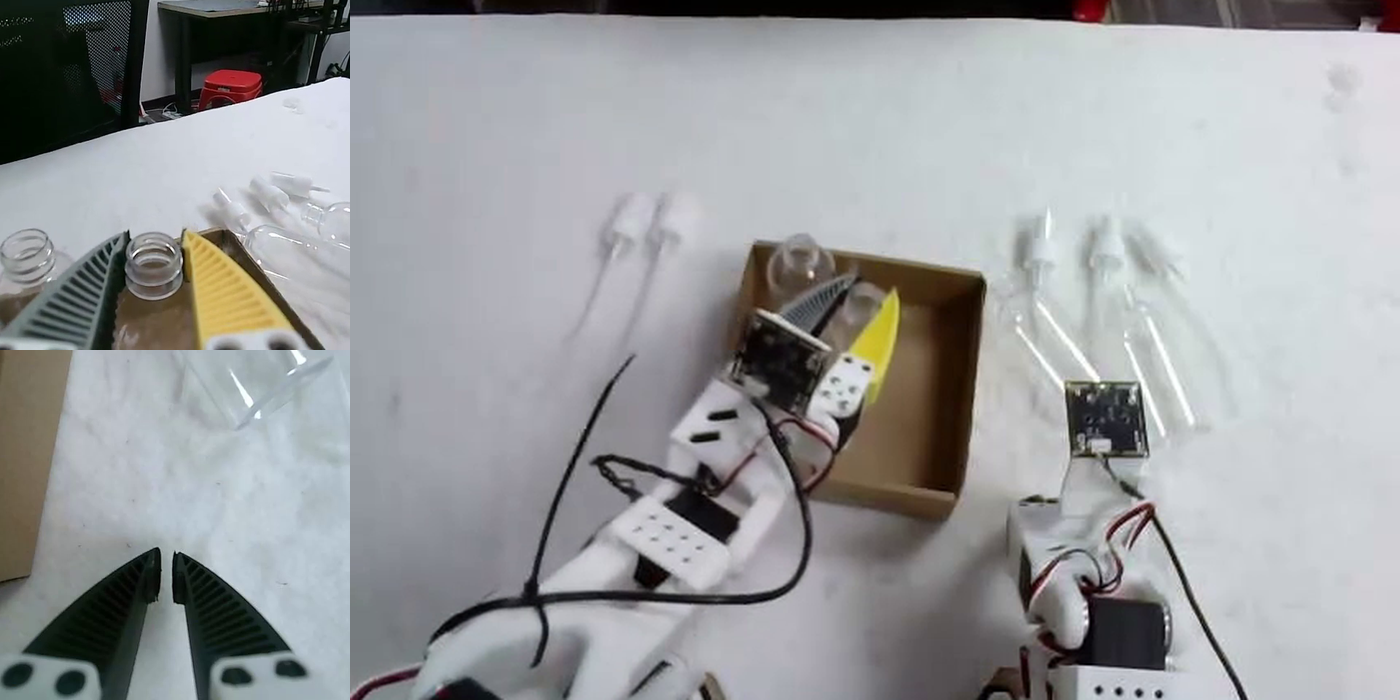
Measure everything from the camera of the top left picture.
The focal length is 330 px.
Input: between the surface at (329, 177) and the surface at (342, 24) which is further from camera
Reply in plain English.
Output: It's the surface at (342, 24).
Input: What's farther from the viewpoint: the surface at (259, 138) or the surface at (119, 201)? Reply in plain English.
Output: That's the surface at (259, 138).
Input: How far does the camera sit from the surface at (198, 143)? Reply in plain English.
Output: Maybe 497mm.
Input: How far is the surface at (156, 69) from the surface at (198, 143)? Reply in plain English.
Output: The distance is about 1804mm.
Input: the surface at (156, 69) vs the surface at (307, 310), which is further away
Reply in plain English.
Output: The surface at (156, 69) sits farther back.
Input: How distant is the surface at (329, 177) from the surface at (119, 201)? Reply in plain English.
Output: That's roughly 257mm.
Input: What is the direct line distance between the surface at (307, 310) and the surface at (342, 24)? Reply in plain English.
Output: 1924mm
